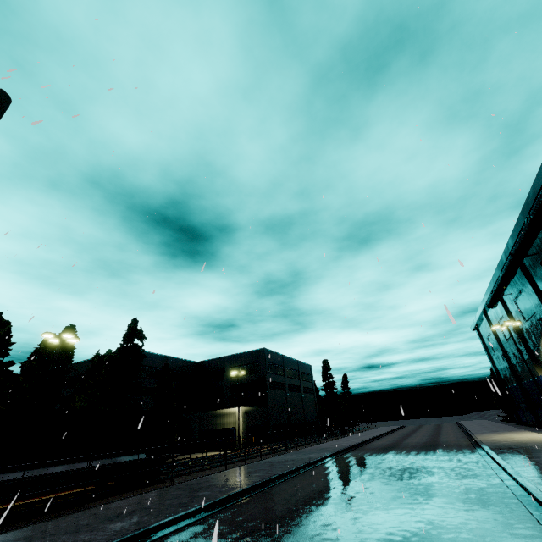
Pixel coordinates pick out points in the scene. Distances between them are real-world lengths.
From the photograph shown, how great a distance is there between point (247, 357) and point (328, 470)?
34.8m

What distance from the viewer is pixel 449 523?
7.93 meters

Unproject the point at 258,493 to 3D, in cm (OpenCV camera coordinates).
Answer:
(-61, 1105, 1348)

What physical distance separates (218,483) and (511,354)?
42075mm

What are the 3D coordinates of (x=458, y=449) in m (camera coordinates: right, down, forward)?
(15.35, 14.58, 22.17)

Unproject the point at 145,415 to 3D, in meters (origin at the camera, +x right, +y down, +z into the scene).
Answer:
(-8.06, 9.26, 17.38)

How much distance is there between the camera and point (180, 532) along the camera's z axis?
913 centimetres

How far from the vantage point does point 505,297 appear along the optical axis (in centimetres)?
3300

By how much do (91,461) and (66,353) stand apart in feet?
81.5

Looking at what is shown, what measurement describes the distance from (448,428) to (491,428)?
11099 mm

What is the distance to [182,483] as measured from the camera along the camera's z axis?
16312mm

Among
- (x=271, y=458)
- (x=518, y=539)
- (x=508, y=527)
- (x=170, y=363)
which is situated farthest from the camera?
(x=170, y=363)

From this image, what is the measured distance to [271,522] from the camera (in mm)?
9344

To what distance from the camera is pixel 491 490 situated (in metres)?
10.7

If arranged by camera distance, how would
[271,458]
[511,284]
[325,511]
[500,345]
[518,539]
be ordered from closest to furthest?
[518,539]
[325,511]
[271,458]
[511,284]
[500,345]

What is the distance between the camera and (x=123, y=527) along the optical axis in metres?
9.23

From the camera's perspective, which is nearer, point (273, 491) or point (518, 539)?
point (518, 539)

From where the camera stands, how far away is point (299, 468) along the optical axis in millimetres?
18359

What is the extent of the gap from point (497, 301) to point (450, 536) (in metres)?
33.8

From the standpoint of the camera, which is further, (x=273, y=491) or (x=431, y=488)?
(x=273, y=491)

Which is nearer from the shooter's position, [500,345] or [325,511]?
[325,511]

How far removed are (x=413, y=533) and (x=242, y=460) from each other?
20.0 metres

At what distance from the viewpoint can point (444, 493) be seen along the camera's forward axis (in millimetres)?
10859
